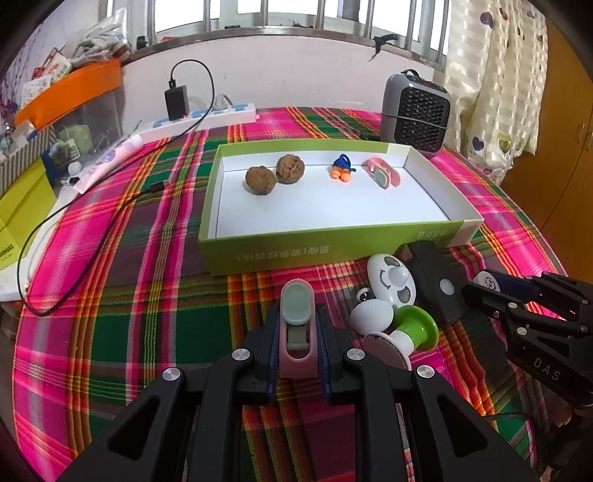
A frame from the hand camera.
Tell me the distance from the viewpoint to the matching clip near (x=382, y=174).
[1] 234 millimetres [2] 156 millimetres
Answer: 1
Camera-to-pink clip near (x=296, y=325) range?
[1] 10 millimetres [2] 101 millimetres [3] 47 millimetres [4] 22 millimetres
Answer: 2
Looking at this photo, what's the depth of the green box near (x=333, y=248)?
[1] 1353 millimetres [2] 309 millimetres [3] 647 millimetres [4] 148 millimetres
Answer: 4
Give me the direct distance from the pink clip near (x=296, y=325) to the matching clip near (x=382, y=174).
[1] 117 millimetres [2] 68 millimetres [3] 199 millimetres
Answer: 3
